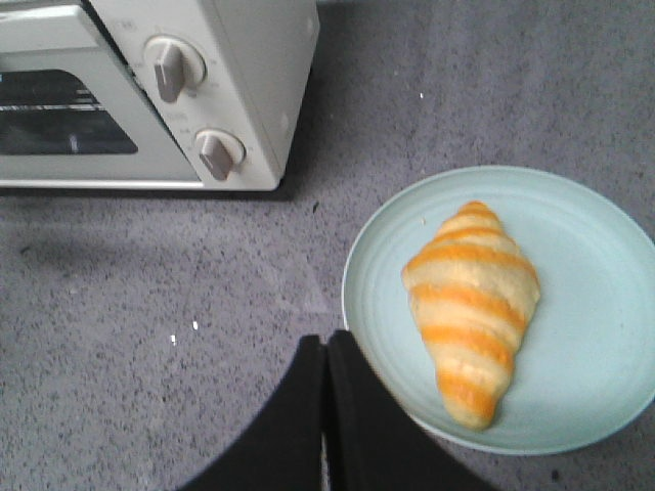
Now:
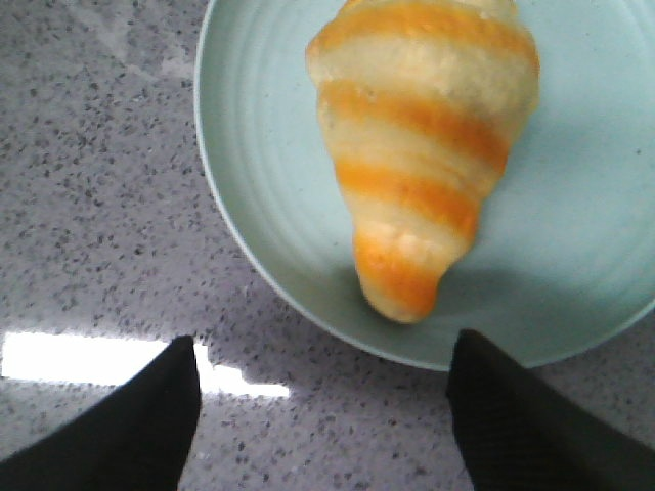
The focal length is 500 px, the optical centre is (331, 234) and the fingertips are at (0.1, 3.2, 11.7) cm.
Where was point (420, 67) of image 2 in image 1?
[461, 273]
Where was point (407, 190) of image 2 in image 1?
[463, 338]
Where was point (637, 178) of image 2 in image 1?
[624, 341]
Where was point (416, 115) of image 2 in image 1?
[462, 297]
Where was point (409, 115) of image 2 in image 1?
[458, 297]
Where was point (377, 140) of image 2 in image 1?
[442, 312]
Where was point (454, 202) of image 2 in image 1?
[492, 344]
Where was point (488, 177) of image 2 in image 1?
[512, 333]
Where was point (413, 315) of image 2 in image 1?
[478, 418]
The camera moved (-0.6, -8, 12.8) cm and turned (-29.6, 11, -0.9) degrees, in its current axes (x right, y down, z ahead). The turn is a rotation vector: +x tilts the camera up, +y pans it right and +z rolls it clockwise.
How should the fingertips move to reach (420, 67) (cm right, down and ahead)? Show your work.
Same point in image 1: (461, 273)
Lens distortion: small
With the camera's turn undone = (461, 273) rotated by (29.6, -11, 0.9) degrees = (369, 3)
Disparity in y = 3 - 67 = -64 px
Pixels from centre = 3 - 234 = -231 px
Depth = (focal length * move down - pixels from centre * move ahead) / disparity = (500 * (-8) - (-231) * 12.8) / (-64) = (-4000 - (-2956.8)) / (-64) = -1043.2 / (-64) = 16.3 cm
Right of the camera = (x - centre x) * depth / focal length = (420 - 331) * 16.3 / 500 = 2.9 cm
Down from the camera = (y - centre y) * depth / focal length = (67 - 234) * 16.3 / 500 = -5.4 cm
Offset = (right, down, depth) - fingertips = (2.9, -5.4, 16.3) - (0.1, 3.2, 11.7) = (2.8, -8.6, 4.6) cm
Between the fingers? no
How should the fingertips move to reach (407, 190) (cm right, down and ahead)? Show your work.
Same point in image 1: (463, 338)
Lens distortion: small
With the camera's turn undone = (463, 338) rotated by (29.6, -11, 0.9) degrees = (365, 74)
Disparity in y = 74 - 190 = -116 px
Pixels from centre = 74 - 234 = -160 px
Depth = (focal length * move down - pixels from centre * move ahead) / disparity = (500 * (-8) - (-160) * 12.8) / (-116) = (-4000 - (-2048)) / (-116) = -1952 / (-116) = 16.8 cm
Right of the camera = (x - centre x) * depth / focal length = (407 - 331) * 16.8 / 500 = 2.6 cm
Down from the camera = (y - centre y) * depth / focal length = (190 - 234) * 16.8 / 500 = -1.5 cm
Offset = (right, down, depth) - fingertips = (2.6, -1.5, 16.8) - (0.1, 3.2, 11.7) = (2.5, -4.7, 5.1) cm
Between the fingers? no
